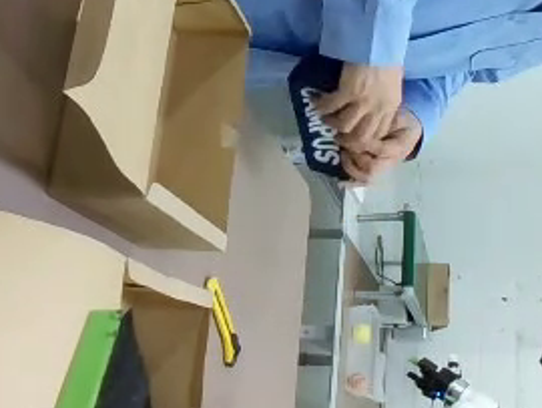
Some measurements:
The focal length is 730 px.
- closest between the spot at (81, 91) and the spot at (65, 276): spot at (81, 91)
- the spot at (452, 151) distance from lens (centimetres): 382.0
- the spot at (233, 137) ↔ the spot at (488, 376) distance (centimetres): 297.8
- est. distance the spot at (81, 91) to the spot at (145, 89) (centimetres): 15.8
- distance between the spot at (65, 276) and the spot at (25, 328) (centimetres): 5.0
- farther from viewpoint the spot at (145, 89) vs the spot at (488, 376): spot at (488, 376)
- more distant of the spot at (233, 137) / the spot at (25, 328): spot at (233, 137)
